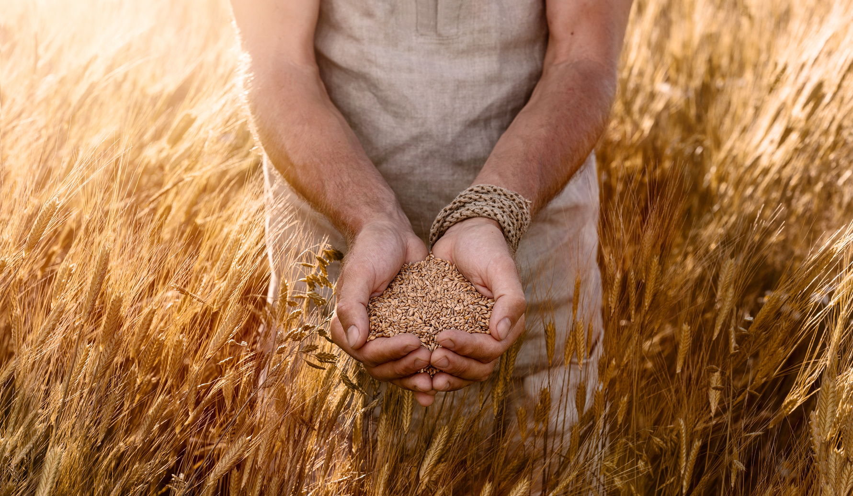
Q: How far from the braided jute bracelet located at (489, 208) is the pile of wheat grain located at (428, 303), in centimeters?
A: It comes to 9.7 centimeters.
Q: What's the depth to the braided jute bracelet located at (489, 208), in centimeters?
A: Looks like 68.9 centimeters.
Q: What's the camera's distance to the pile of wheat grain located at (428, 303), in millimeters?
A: Somewhere near 687 millimeters.
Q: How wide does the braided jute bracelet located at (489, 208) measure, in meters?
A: About 0.081 meters.
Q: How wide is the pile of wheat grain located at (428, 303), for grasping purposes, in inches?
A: 4.3 inches wide.
